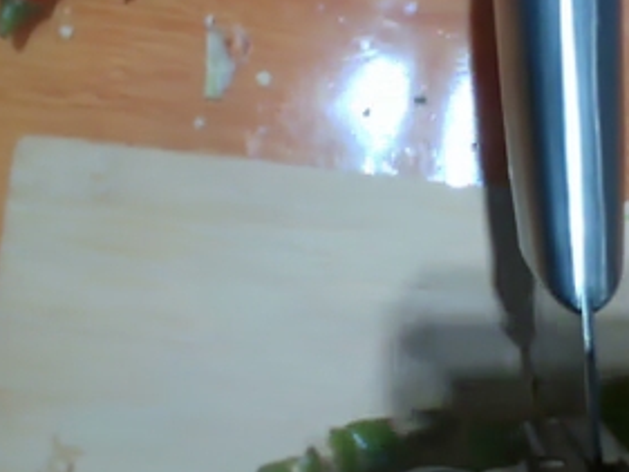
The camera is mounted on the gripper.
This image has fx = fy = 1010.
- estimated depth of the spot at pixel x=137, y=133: 12 inches
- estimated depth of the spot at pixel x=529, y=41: 7 inches
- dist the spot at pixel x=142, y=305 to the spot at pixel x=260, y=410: 2 inches
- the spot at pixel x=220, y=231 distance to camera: 12 inches
